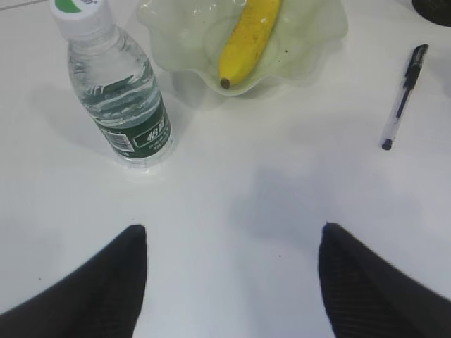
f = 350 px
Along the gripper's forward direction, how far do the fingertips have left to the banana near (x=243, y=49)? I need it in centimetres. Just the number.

27.7

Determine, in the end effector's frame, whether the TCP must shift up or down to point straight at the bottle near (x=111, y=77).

up

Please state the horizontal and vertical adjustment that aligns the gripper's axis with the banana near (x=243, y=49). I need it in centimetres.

right by 1.4, then up by 4.8

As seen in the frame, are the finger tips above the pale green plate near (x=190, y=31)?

no

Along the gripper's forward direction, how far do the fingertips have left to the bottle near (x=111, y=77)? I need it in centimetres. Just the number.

13.5

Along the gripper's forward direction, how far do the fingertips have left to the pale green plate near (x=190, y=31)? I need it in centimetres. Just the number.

34.4

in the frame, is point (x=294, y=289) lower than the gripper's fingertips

yes

